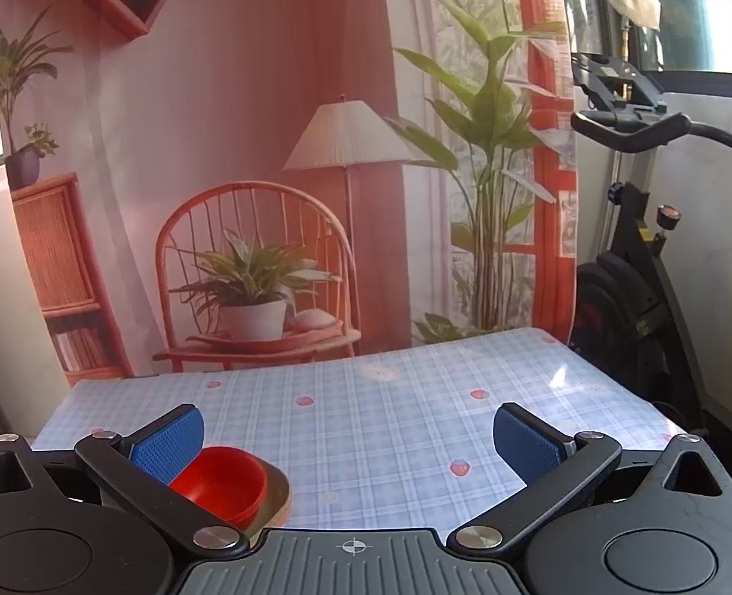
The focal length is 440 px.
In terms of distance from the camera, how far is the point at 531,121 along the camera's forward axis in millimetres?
838

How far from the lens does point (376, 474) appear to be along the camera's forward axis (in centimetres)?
53.6

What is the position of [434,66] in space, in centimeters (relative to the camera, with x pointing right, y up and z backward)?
(13.5, 44.7, -77.7)

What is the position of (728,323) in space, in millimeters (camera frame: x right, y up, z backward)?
(924, -62, -854)

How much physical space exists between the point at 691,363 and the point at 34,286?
4.755 feet

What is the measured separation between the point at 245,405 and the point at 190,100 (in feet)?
1.878

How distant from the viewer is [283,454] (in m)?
0.586

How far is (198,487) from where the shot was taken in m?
0.496

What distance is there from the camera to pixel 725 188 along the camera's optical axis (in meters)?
0.820

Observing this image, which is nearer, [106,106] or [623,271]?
[106,106]

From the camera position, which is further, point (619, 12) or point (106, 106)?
point (619, 12)

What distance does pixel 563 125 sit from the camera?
84.6 centimetres

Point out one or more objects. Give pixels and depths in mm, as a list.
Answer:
- red bowl (223, 485): 500 mm
- exercise bike (655, 242): 814 mm
- shallow metal plate (273, 500): 466 mm
- checked tablecloth (370, 423): 638 mm

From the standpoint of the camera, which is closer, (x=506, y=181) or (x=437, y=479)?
(x=437, y=479)

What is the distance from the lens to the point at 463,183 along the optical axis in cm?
87.7

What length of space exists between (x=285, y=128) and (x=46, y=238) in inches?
22.96

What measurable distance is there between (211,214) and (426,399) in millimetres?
539

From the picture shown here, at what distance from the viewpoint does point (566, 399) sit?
2.057 ft
